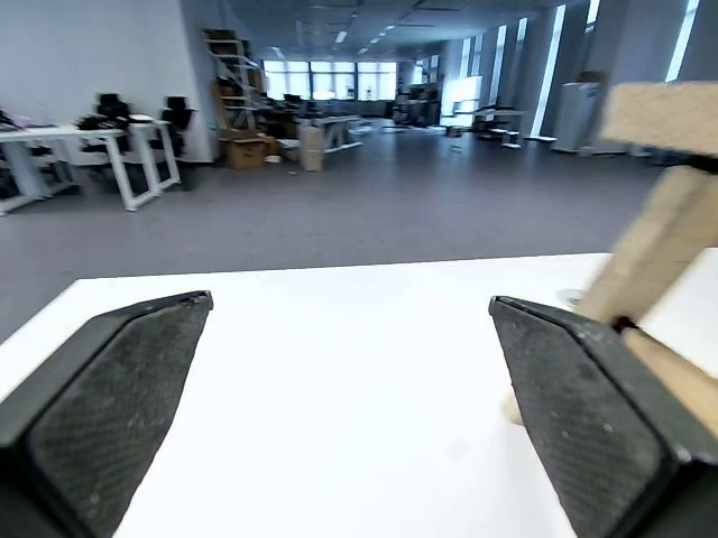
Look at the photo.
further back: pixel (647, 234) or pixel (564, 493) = Pixel (647, 234)
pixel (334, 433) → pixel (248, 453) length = 0.068 m
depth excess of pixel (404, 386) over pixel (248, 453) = 0.060 m
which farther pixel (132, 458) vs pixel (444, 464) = Pixel (444, 464)
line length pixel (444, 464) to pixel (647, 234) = 0.196 m
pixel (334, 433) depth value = 0.277 m
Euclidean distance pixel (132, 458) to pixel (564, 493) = 0.083 m
